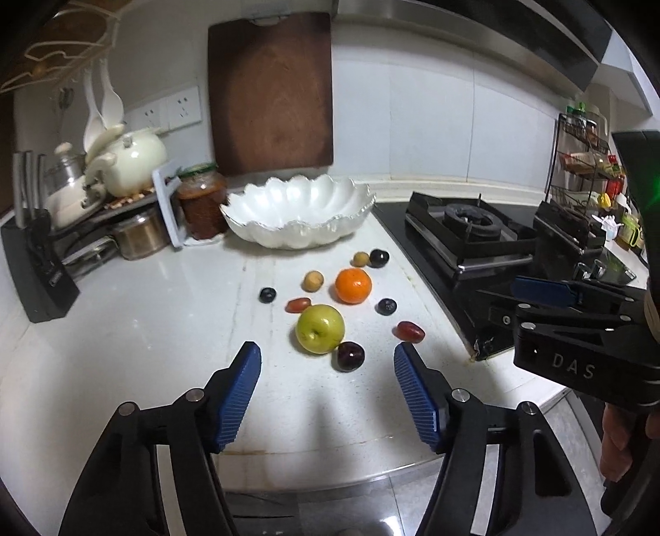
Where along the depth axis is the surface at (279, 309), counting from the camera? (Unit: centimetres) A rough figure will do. 31 cm
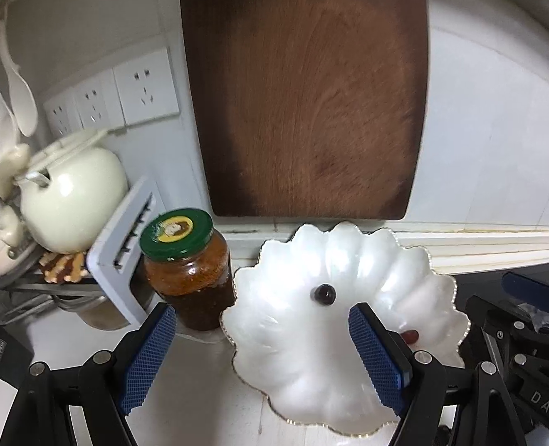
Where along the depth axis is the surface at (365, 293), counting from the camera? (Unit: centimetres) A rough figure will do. 34 cm
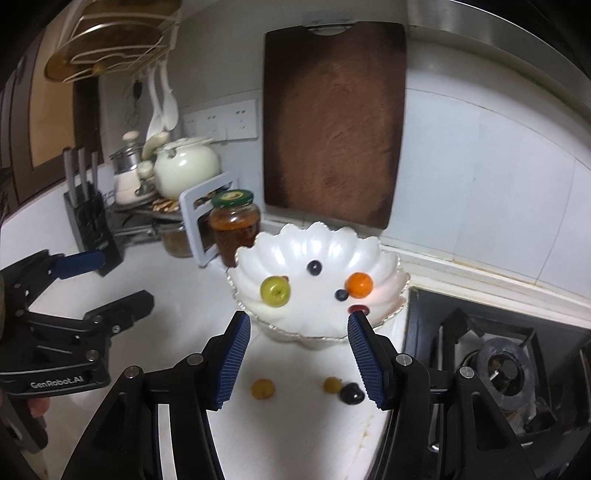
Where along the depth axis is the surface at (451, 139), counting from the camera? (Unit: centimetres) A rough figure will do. 29 cm
